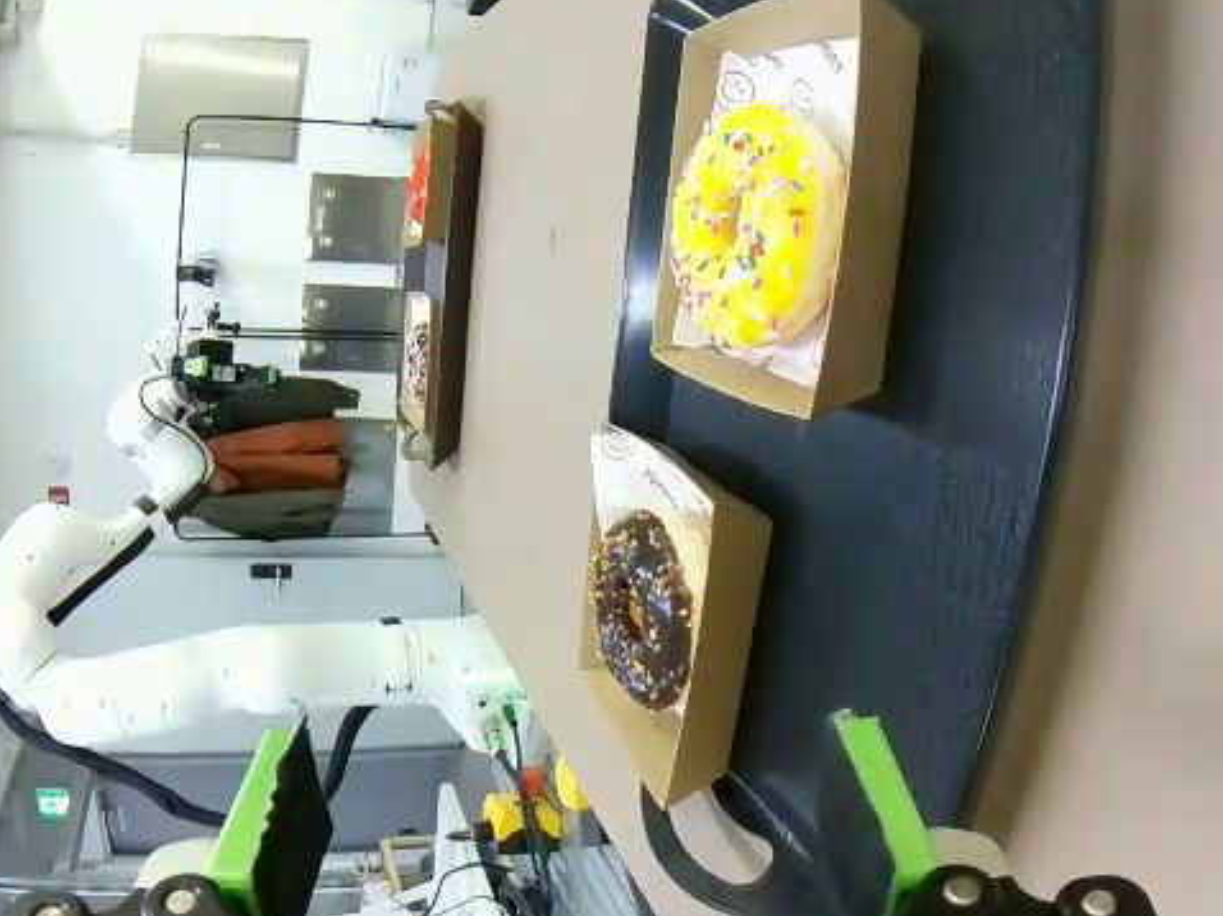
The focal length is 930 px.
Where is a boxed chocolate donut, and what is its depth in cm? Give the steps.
Position in the image: (676, 553)
Opposite edges: (662, 802), (682, 462)
Span in the image = √((682 - 662)² + (802 - 462)²) = 341 px
Actual span ≈ 15.6 cm
Distance = focal length × actual span / span in the image = 930 × 15.6 / 341 = 42.5 cm
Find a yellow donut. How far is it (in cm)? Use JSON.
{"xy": [761, 188], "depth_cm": 30.8}
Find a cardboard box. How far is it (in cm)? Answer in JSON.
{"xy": [822, 14], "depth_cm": 28.1}
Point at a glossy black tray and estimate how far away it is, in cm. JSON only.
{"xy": [901, 500], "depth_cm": 29.5}
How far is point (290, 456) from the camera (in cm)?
416.9
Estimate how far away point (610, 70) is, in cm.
56.2
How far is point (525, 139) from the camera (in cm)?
74.4
